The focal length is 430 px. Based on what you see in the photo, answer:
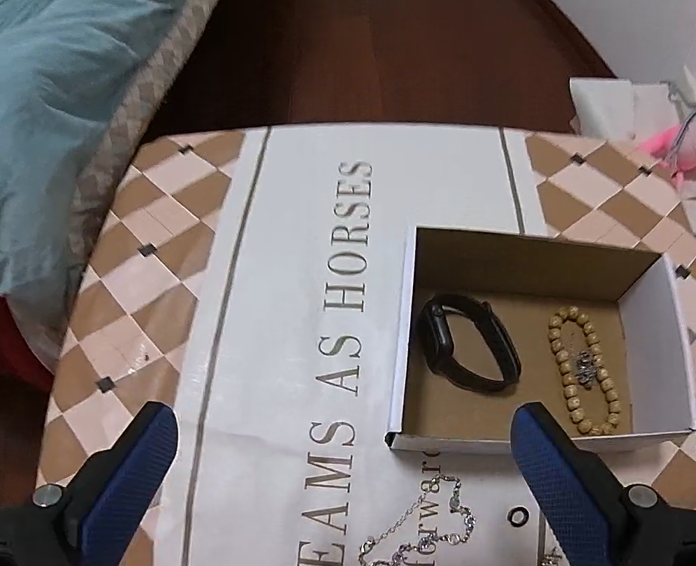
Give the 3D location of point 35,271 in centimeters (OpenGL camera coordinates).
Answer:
(-27.4, 1.0, -30.6)

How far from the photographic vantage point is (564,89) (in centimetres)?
111.4

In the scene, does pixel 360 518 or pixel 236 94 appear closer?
pixel 360 518

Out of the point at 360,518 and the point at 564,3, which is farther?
the point at 564,3

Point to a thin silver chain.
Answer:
(419,529)

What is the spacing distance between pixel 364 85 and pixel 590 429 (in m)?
1.112

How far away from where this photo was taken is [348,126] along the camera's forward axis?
397 mm

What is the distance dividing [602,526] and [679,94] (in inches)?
41.70

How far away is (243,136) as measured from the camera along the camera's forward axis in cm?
39.9

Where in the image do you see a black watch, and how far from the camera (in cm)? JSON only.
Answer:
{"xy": [468, 343], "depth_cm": 28.4}

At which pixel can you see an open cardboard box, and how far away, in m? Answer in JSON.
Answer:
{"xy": [657, 347], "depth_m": 0.229}

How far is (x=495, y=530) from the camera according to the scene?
8.81 inches

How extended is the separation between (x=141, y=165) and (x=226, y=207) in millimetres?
126

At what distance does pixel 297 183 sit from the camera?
36.4cm

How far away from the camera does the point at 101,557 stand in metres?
0.061

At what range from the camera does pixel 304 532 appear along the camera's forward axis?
23.1 cm

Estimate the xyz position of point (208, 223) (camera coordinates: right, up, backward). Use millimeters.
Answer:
(-118, 50, -348)

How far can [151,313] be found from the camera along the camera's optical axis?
310mm

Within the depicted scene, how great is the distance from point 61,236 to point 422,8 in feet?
5.029

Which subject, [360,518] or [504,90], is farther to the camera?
[504,90]

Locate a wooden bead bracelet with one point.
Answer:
(583,371)
